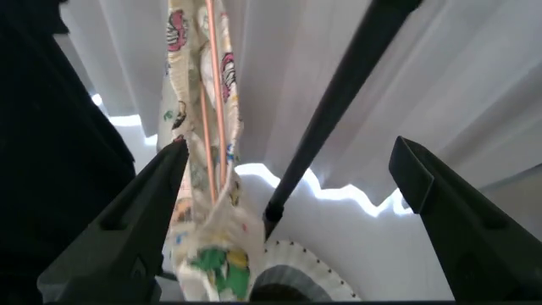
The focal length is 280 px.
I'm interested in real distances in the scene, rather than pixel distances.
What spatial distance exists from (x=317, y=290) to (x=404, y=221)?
74.1 cm

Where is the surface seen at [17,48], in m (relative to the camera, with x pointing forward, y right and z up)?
(0.312, -0.288, 0.120)

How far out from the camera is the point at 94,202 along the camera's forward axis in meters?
0.468

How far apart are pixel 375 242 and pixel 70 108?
1.184 m

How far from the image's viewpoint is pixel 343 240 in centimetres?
117.1

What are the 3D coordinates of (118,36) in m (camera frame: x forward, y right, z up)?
(0.912, -0.503, 0.389)

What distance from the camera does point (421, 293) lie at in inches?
42.69

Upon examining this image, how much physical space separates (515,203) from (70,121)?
1361mm

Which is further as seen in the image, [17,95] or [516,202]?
[516,202]

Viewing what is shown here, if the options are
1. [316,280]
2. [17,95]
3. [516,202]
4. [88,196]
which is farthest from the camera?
[516,202]

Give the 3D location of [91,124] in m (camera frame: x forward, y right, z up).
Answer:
(0.445, -0.288, 0.047)

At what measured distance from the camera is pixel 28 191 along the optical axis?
346 millimetres

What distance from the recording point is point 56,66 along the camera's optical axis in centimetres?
36.5

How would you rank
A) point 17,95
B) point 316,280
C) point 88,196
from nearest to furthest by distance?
point 17,95 < point 88,196 < point 316,280

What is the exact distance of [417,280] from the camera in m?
1.116

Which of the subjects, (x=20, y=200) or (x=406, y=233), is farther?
(x=406, y=233)

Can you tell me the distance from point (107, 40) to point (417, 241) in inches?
57.69

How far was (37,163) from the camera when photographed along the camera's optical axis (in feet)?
1.158

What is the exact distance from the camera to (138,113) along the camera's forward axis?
121.1 cm

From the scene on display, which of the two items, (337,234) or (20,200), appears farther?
(337,234)

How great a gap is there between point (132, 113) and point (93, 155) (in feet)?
2.753

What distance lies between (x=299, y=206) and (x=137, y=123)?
802mm

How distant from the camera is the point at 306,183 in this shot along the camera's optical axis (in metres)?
1.239
